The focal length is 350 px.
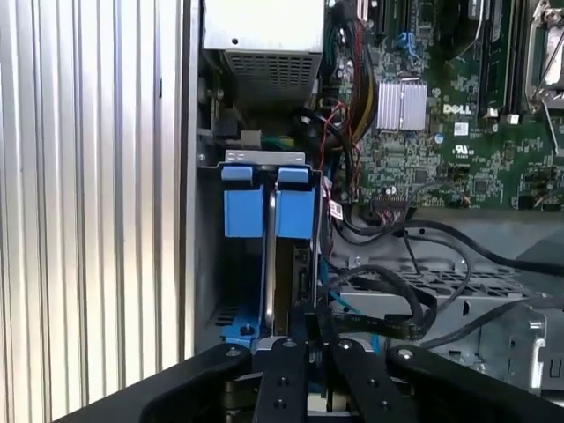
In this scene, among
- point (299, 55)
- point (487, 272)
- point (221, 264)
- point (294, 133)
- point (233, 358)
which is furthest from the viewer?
point (487, 272)

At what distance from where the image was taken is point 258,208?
0.194 m

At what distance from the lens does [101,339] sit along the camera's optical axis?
1.142ft

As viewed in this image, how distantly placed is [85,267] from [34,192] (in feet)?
0.290

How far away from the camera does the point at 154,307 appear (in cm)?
35.0

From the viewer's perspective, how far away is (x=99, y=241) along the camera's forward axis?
34.5 cm

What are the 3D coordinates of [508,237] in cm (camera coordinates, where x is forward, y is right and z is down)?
(34.6, 22.7, 2.1)

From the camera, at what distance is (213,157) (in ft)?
0.684

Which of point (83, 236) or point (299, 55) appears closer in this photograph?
point (299, 55)

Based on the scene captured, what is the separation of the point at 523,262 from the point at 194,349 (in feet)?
0.882

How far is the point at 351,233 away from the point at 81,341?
0.952 feet

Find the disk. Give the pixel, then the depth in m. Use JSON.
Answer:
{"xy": [295, 212], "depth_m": 0.194}

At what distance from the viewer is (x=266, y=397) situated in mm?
79

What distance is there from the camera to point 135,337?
1.147ft

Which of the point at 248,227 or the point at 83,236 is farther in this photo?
the point at 83,236

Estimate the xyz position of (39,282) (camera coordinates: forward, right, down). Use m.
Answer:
(0.345, -0.242, 0.066)

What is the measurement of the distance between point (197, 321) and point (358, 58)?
0.210 meters

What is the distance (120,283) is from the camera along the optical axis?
348 millimetres
